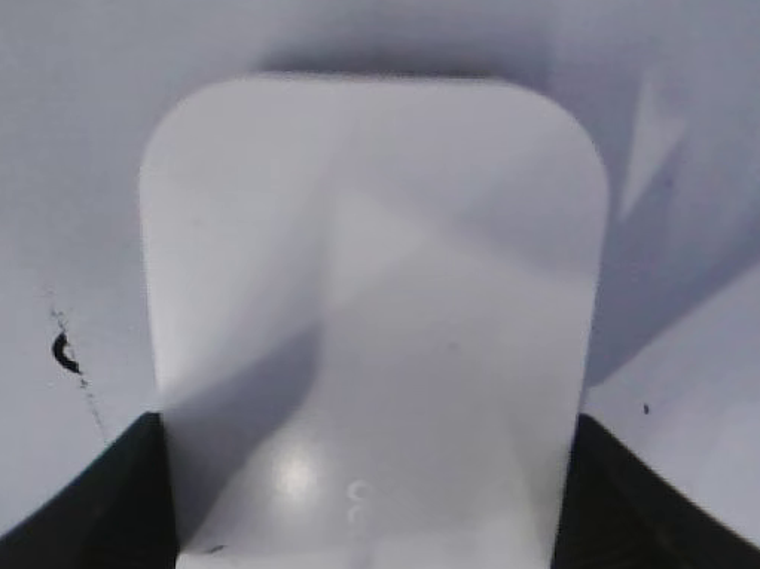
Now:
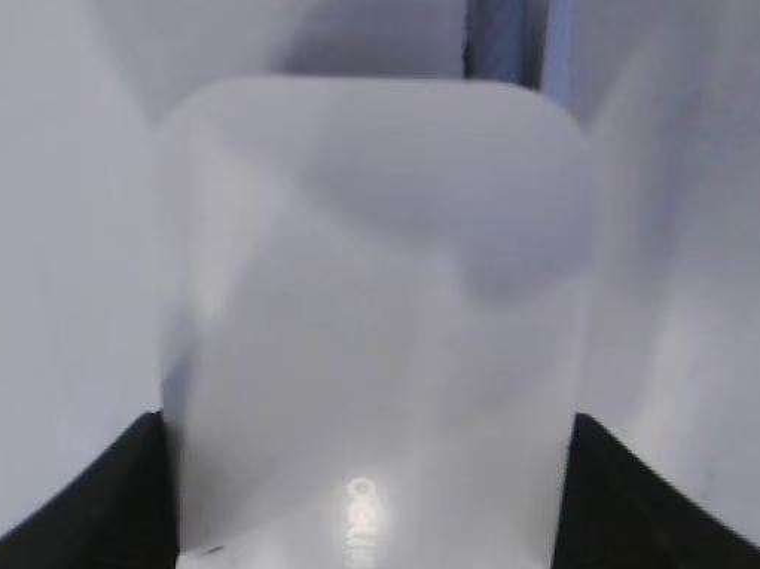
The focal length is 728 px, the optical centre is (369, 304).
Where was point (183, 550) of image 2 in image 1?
moved
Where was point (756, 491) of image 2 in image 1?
out of view
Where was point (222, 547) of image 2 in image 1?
moved
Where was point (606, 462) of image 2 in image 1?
on the gripper
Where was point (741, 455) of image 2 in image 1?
out of view
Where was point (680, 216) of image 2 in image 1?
out of view
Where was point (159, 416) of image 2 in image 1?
on the gripper
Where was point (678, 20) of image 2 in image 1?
out of view
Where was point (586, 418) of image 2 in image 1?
on the gripper
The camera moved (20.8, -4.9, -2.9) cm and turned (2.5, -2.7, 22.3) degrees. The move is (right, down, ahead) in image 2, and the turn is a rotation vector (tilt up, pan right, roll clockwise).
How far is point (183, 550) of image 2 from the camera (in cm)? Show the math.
In image 1: it moved, so can't triangulate
Estimated depth: about 11.6 cm
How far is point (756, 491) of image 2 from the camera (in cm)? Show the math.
In image 1: out of view, so can't triangulate
Estimated depth: about 19.2 cm
